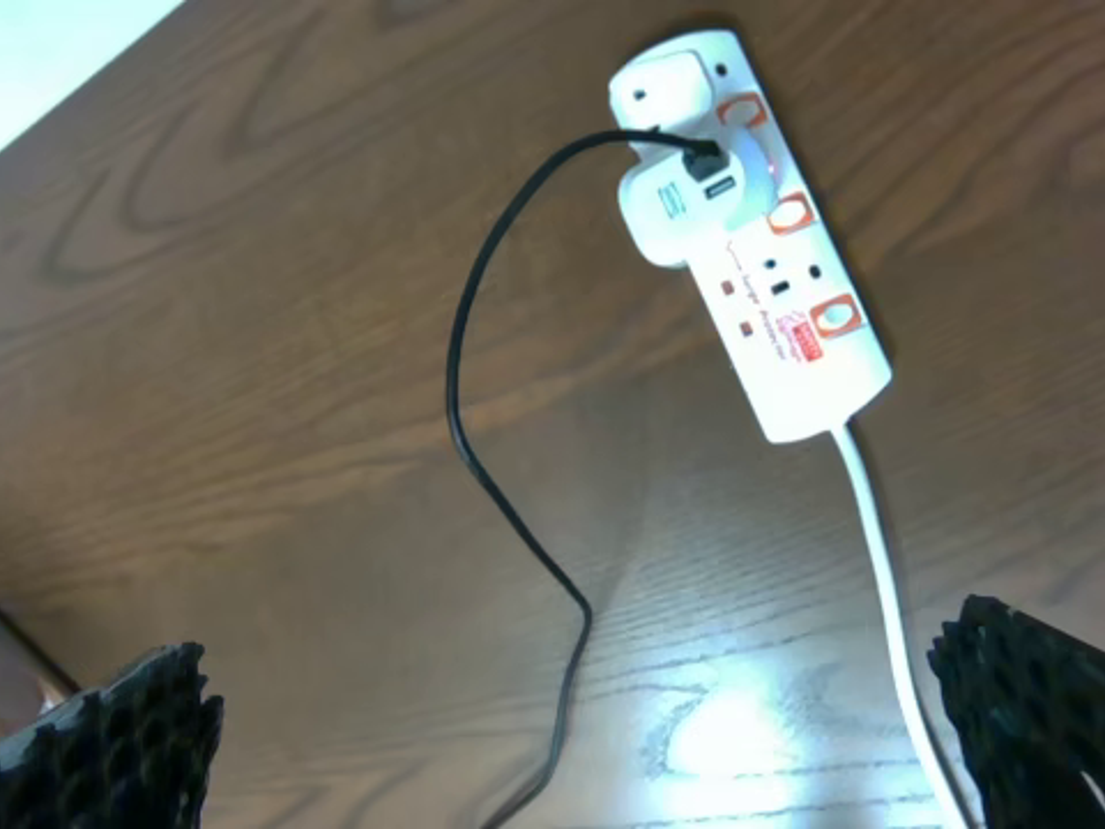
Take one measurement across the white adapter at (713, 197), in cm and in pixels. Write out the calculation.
Actual size ≈ 20.5 cm
Edge pixels: (645, 54), (825, 432)
Size in pixels = √((825 - 645)² + (432 - 54)²) = 419 px
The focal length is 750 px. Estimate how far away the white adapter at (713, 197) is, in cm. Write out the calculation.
Distance = focal length × actual size / size in pixels = 750 × 20.5 / 419 = 36.7 cm
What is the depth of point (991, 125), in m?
0.349
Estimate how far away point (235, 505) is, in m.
0.518
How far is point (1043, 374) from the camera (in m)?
0.348
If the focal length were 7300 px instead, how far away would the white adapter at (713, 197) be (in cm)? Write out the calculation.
Distance = focal length × actual size / size in pixels = 7300 × 20.5 / 419 = 357.2 cm
